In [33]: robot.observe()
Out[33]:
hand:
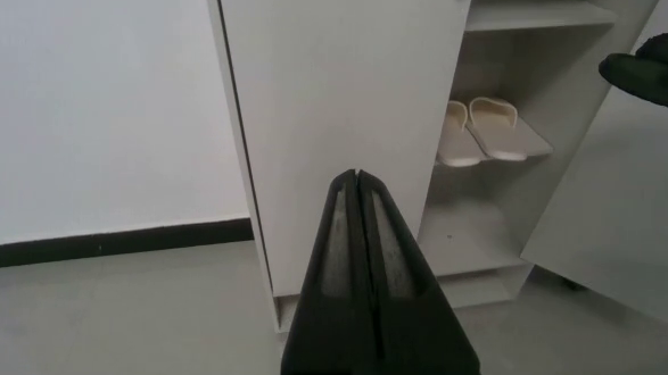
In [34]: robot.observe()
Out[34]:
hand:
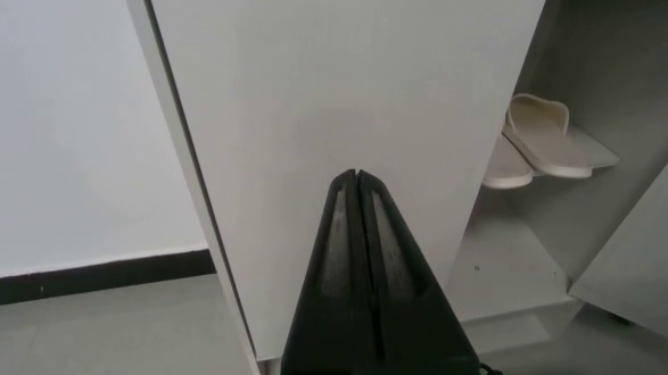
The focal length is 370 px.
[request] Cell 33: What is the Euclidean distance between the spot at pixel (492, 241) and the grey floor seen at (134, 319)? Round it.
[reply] 30 inches
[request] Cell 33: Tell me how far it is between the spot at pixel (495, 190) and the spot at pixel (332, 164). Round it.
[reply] 20 inches
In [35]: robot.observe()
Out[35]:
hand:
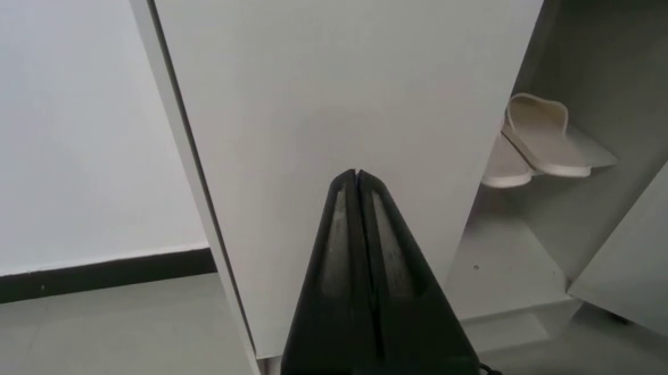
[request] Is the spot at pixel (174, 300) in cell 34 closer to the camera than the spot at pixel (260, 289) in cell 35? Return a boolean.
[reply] False
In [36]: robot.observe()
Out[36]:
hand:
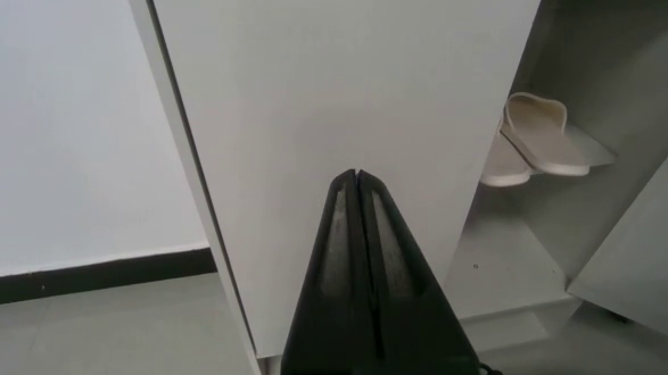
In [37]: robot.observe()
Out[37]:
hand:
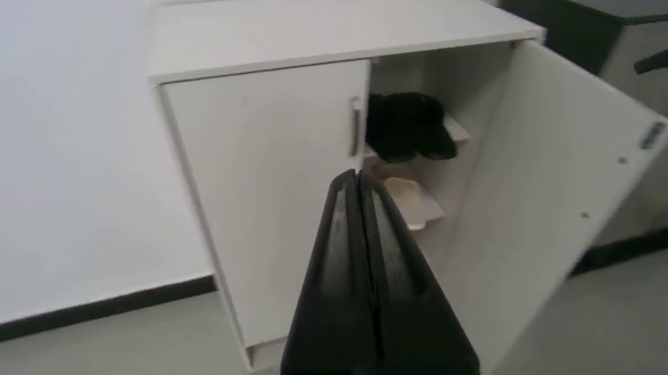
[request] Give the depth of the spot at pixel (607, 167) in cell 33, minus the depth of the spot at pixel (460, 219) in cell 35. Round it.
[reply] 7 inches
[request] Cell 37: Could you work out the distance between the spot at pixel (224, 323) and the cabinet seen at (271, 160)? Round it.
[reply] 27 inches
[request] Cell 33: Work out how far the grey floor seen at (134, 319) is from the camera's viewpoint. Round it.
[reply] 30 inches
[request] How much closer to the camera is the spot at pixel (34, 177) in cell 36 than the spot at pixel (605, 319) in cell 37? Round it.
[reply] 21 inches
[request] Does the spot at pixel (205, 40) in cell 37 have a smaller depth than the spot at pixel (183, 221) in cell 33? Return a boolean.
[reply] True
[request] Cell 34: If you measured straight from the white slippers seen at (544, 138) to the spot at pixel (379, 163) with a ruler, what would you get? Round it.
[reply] 12 inches
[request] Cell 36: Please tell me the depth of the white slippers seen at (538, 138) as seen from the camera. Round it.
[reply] 19 inches
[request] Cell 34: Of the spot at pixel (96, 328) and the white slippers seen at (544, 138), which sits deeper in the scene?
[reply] The spot at pixel (96, 328)
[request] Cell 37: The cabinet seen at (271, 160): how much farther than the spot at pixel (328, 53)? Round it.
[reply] 3 inches
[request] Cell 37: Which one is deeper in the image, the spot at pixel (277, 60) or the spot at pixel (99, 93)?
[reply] The spot at pixel (99, 93)
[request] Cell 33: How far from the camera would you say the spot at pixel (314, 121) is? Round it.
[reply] 17 inches
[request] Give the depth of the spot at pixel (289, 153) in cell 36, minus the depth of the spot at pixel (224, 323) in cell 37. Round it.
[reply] -29 inches
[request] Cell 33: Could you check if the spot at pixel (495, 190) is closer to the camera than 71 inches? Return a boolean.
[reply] True
